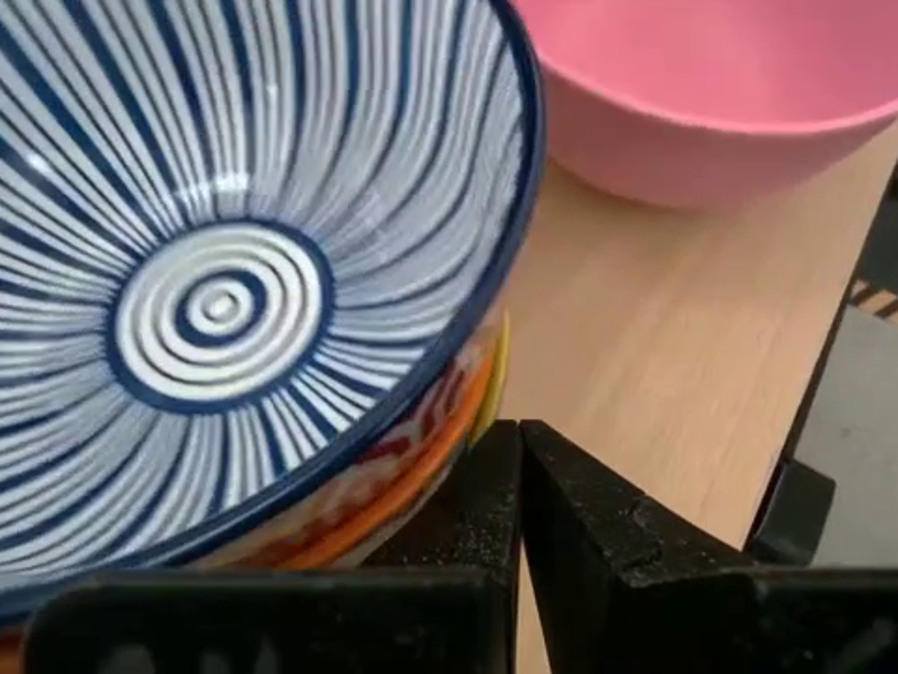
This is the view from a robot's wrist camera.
Input: Which side edge of the image is the pink bowl at pixel (721, 94) close to, left or right?
Output: right
Input: Right or left: which direction should I push the pink bowl at pixel (721, 94) to close its gap with the photo's centre line?
Output: left
